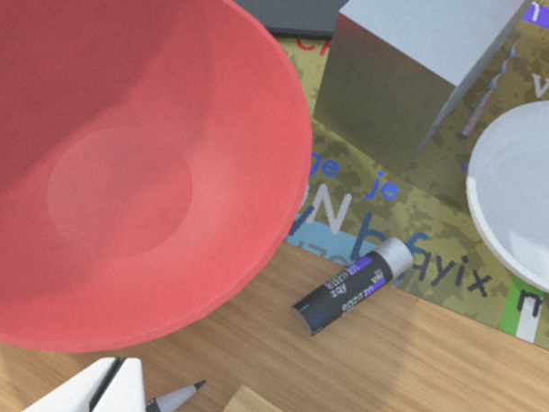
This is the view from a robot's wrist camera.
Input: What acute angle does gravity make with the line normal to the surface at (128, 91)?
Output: 36 degrees
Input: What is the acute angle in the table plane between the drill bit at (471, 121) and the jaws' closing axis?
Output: 57 degrees
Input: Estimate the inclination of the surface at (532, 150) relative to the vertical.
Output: 46 degrees
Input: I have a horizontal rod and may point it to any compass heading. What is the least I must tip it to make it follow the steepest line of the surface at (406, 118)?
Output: 90 degrees
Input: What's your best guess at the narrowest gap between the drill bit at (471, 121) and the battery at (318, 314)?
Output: 8.3 centimetres
